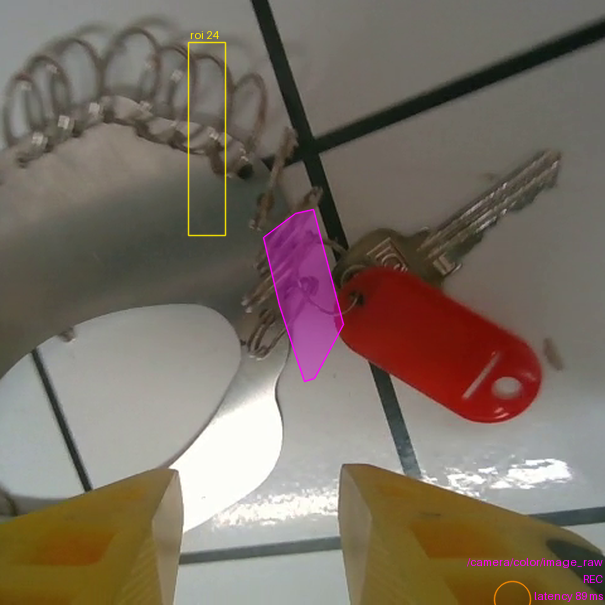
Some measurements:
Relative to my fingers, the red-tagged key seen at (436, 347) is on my right.
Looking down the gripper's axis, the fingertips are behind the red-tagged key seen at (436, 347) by 3 cm.
